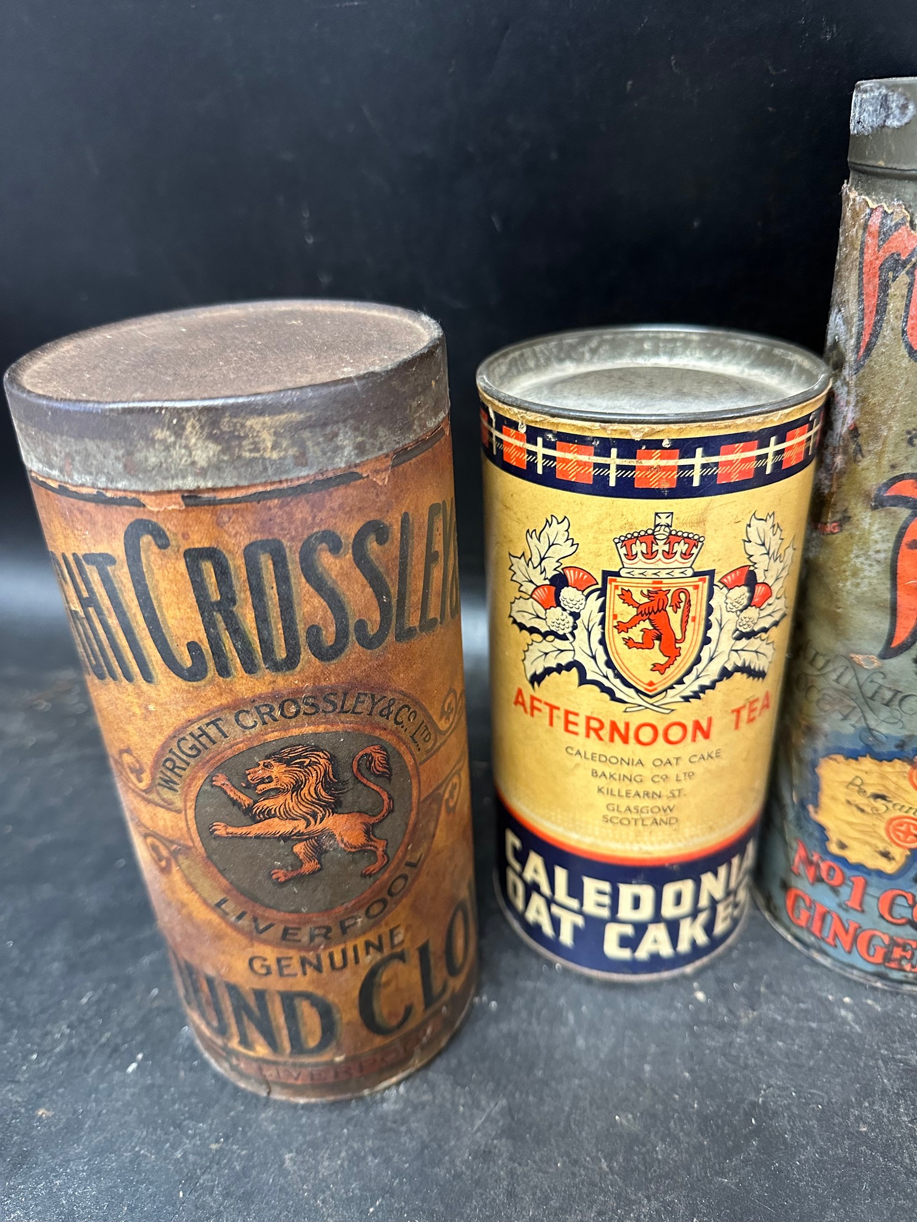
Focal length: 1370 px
Prompt: How wide is the vintage cylindrical tin at pixel (275, 667) from the gripper's point of view? A rough figure will do. Answer in a sentence.
Response: I'd say 79 mm.

Prompt: will need to grip the weathered tin at pixel (640, 630), how wide is it
A rough figure will do. Answer in a sentence.
Response: I'd say 71 mm.

Prompt: What would the vintage cylindrical tin at pixel (275, 667) measure tip to tip? A rough figure will do. Answer in a sentence.
Response: It's about 172 mm long.

